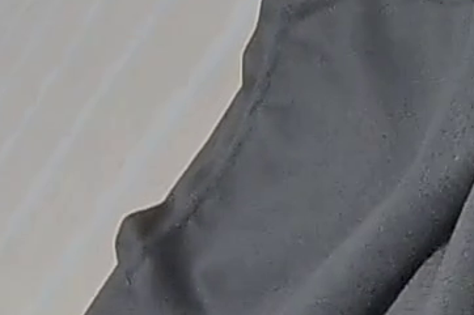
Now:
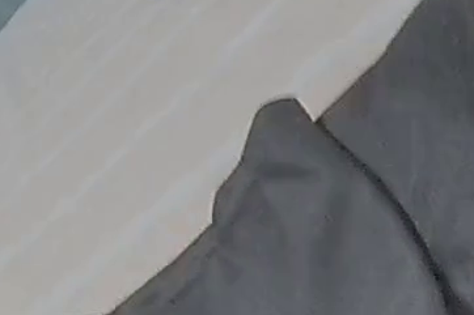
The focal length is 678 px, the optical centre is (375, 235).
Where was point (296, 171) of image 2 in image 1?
[321, 4]
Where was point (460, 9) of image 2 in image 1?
out of view
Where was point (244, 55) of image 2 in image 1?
out of view
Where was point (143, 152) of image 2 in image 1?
[117, 93]
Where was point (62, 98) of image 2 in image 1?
out of view
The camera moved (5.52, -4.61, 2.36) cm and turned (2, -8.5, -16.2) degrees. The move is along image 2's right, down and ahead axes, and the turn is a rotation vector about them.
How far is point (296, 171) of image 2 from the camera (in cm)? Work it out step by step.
In image 1: (321, 4)
Lens distortion: too large to triangulate
Depth: about 18.6 cm
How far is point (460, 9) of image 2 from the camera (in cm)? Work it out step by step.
In image 1: out of view, so can't triangulate
Depth: about 16.5 cm
